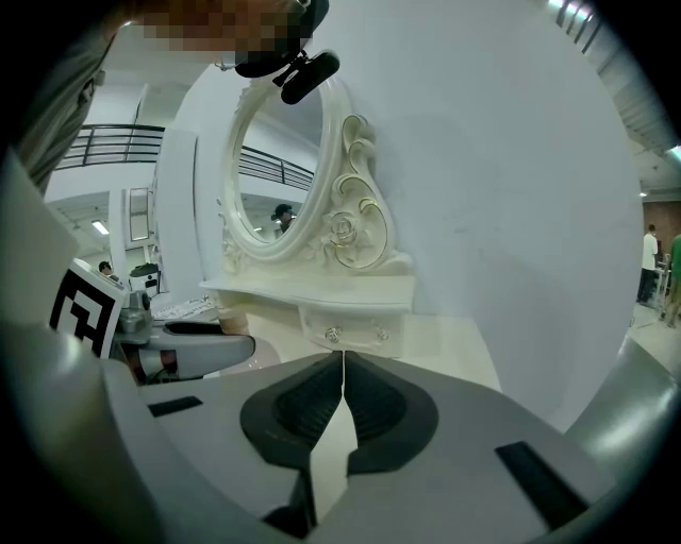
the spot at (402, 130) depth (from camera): 24.3 centimeters
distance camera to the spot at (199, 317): 34.5 centimeters
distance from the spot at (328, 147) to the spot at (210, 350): 37.0 centimeters
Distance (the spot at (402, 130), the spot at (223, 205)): 62.7 centimeters
